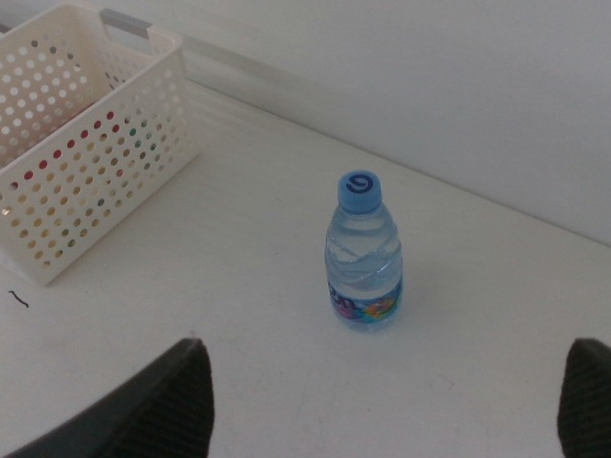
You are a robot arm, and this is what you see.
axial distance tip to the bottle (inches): 12.1
